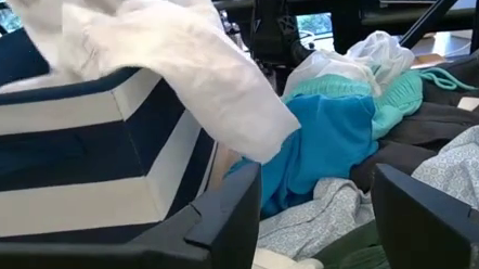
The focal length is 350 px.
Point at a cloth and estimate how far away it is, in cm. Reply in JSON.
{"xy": [305, 228], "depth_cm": 39.3}
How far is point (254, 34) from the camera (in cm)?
63.7
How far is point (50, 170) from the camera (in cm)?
32.1
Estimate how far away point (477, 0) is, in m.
0.606
